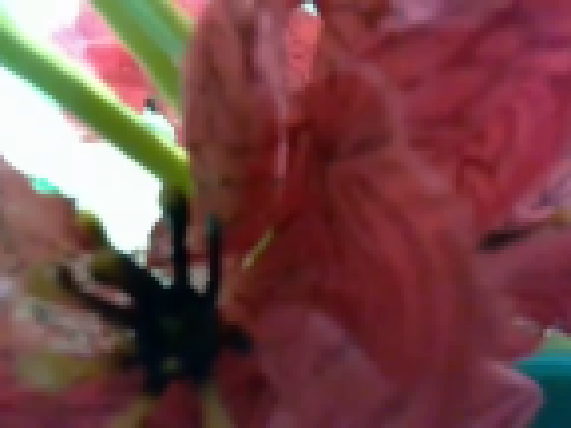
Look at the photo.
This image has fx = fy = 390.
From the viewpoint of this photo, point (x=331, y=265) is seven centimetres away.
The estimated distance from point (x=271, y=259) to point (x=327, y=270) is one centimetre.
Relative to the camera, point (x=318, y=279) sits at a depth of seven centimetres.
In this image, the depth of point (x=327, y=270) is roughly seven centimetres.
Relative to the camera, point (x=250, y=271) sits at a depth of eight centimetres.
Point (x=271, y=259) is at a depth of eight centimetres.
